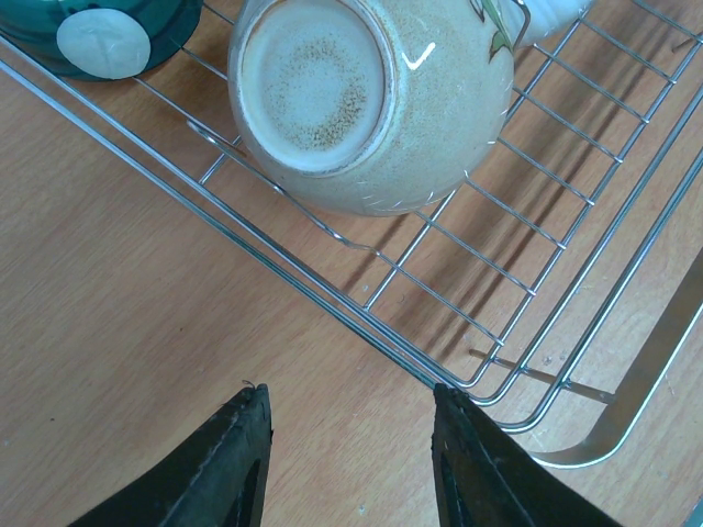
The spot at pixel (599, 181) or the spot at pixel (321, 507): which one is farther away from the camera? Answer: spot at pixel (599, 181)
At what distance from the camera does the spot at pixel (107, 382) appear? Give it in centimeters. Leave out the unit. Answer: 23.0
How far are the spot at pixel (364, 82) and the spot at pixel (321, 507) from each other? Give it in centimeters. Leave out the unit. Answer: 20.2
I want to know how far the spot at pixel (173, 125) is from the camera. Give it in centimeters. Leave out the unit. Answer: 25.9
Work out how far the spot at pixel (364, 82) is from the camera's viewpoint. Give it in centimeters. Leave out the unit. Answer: 13.0
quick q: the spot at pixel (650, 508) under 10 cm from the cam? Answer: no
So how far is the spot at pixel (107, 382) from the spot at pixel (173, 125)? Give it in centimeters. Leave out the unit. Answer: 15.2
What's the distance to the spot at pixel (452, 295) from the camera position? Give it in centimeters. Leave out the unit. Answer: 24.0
